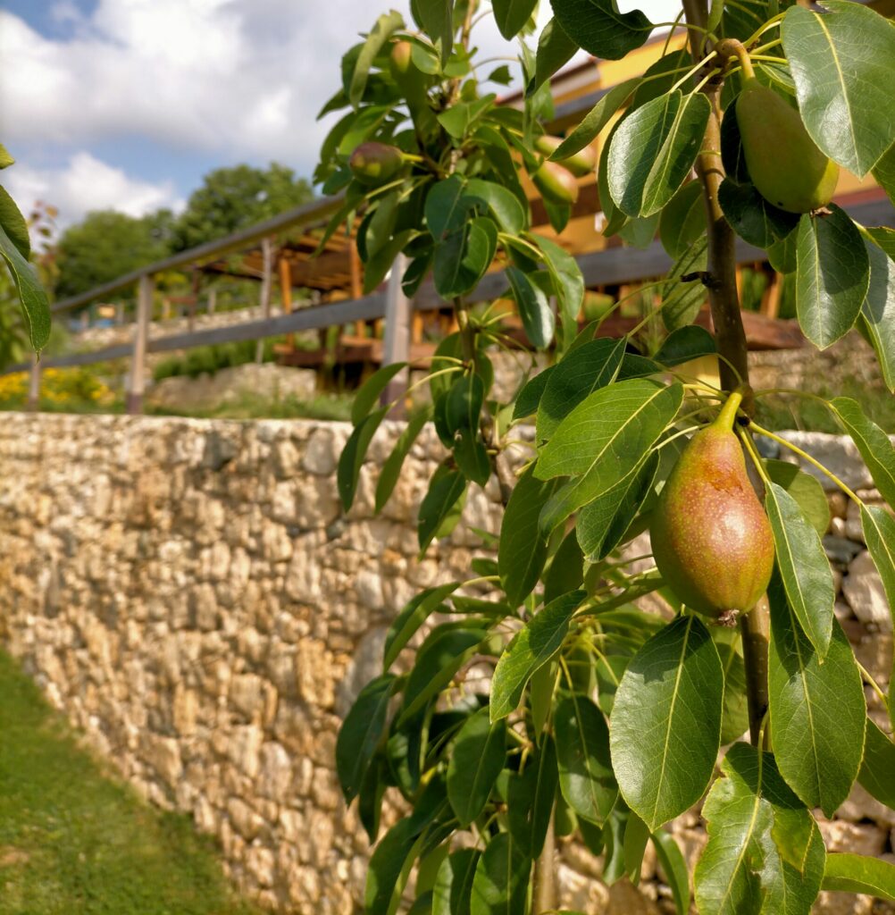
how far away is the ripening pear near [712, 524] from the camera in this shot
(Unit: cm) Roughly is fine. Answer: 54 centimeters
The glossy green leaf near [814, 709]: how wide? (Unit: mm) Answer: 39 millimeters
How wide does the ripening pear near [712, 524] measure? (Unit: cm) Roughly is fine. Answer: 5 centimeters
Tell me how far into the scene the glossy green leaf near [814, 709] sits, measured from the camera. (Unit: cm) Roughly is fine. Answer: 56 centimeters
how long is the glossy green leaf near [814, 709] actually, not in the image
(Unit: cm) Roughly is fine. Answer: 10 centimeters
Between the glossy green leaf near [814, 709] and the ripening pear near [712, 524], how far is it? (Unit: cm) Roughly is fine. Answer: 9 centimeters
